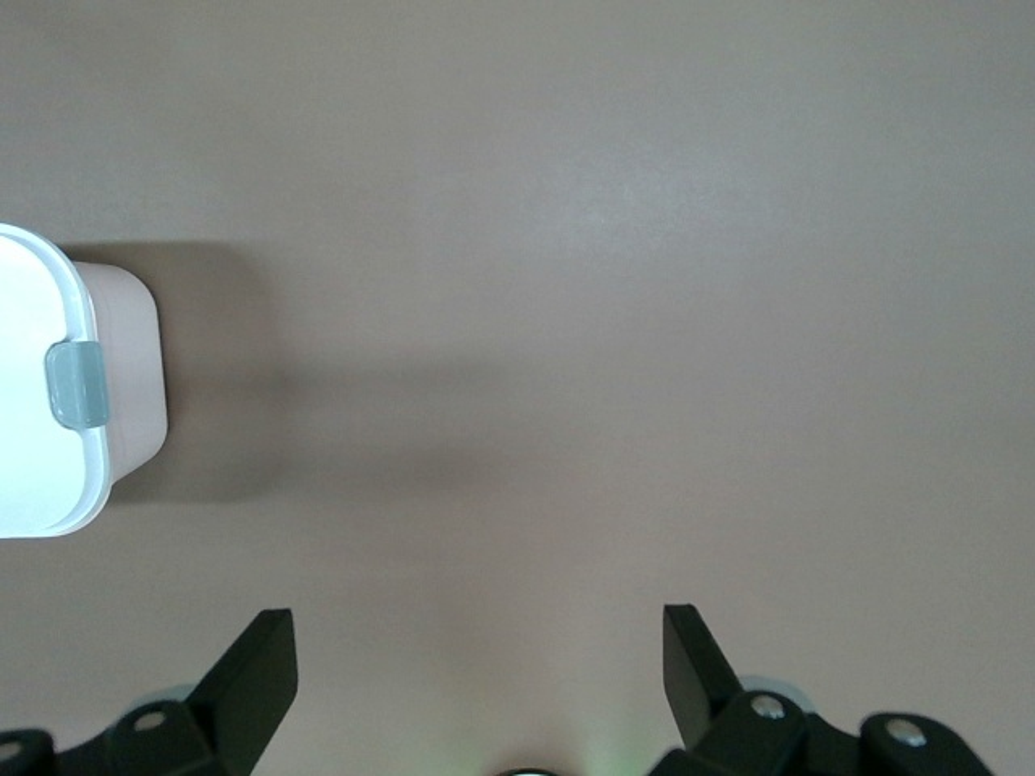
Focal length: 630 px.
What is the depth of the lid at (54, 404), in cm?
48.7
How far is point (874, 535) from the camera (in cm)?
63.0
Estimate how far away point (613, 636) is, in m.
0.656
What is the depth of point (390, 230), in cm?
58.4
